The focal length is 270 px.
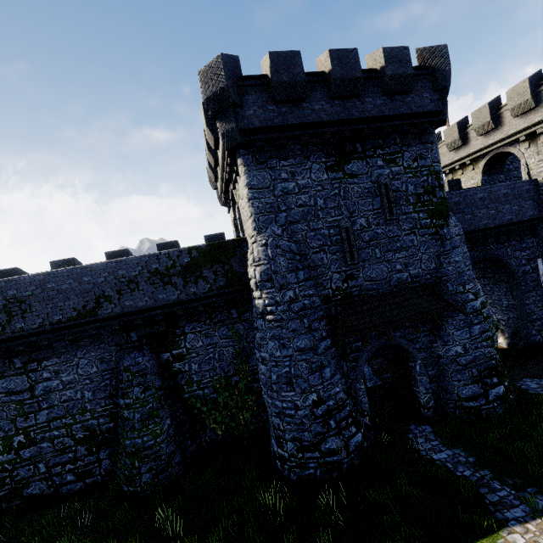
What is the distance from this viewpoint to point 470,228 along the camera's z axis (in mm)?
16984

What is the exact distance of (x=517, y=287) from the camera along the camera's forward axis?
1811 centimetres

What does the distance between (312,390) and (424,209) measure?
9934 mm

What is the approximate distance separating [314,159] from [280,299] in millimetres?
6396

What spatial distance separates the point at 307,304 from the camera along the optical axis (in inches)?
445

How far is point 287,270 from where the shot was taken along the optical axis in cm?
1116

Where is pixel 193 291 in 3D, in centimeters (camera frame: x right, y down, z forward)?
(-385, 99, 1348)

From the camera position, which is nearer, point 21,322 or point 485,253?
point 21,322

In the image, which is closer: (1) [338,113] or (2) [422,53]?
(1) [338,113]

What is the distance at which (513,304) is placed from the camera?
18719 mm

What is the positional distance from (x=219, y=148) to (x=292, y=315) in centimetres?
921

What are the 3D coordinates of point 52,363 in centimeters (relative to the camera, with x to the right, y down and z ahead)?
(-1024, 430, 1267)

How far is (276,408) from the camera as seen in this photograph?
11.3 meters

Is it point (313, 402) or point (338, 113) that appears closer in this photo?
point (313, 402)

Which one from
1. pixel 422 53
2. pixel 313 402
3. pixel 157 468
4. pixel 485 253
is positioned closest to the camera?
pixel 313 402

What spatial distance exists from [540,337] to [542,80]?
655 inches

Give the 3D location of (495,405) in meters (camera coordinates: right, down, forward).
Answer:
(10.34, 6.16, 12.51)

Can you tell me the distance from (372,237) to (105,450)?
16.3m

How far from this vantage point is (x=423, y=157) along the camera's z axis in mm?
13125

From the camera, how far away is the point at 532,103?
16891 millimetres

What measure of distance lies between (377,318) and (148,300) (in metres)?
10.6

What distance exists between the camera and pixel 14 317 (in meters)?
12.0

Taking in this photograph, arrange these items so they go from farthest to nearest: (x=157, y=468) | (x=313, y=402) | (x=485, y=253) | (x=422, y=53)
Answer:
1. (x=485, y=253)
2. (x=422, y=53)
3. (x=157, y=468)
4. (x=313, y=402)
